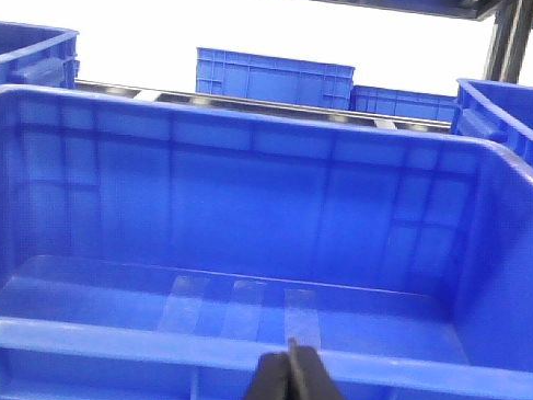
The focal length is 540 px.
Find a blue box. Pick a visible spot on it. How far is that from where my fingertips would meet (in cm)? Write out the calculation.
Where the fingertips would meet: at (292, 390), depth ≈ 11.7 cm
Blue box: at (242, 75), depth ≈ 145.9 cm
Forward = object depth - fingertip depth = 145.9 - 11.7 = 134.2 cm
Right of the fingertips ≈ -10.2 cm
Down from the fingertips ≈ -48.4 cm
Straight-line distance = √(forward² + right² + down²) = √(134.2² + (-10.2)² + (-48.4)²) = 143.0 cm
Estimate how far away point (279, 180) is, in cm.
47.8
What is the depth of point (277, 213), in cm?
49.4
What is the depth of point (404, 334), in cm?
47.5
